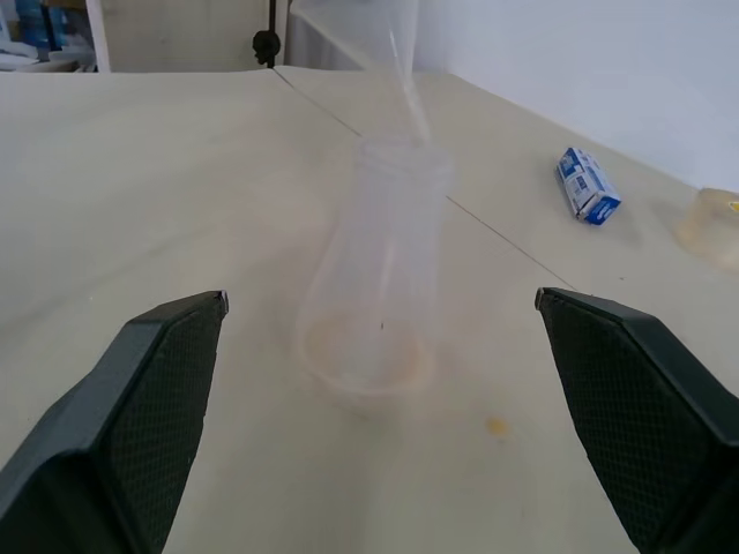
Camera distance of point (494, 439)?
About 240 mm

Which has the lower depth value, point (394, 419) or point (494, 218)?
Point (394, 419)

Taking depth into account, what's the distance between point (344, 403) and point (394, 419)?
About 29 mm

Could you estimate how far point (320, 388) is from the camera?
About 257 mm

